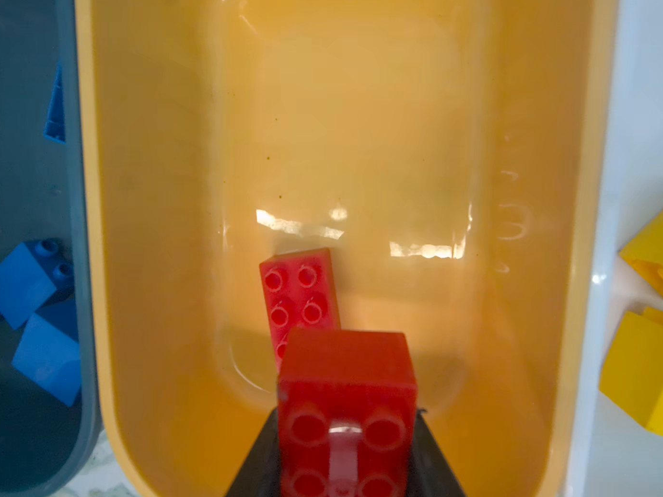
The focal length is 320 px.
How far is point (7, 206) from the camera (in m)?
0.19
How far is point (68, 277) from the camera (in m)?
0.18
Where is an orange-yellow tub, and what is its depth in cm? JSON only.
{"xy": [367, 109], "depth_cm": 16.0}
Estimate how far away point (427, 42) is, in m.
0.15
